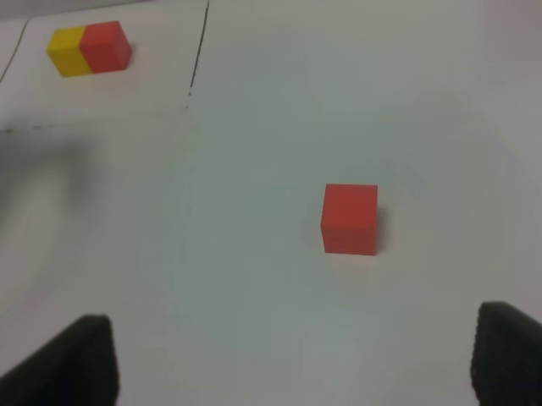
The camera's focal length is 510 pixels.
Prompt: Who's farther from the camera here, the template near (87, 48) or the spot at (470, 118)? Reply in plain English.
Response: The template near (87, 48) is farther.

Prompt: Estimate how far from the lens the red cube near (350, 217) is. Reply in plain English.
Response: I'd estimate 37.1 cm.

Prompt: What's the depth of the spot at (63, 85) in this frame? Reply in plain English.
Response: Somewhere near 61.2 cm.

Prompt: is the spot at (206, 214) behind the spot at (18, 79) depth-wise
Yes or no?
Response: No

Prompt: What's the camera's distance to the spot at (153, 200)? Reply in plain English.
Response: I'd estimate 46.9 cm.

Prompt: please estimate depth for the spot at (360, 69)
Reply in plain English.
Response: Somewhere near 52.6 cm.

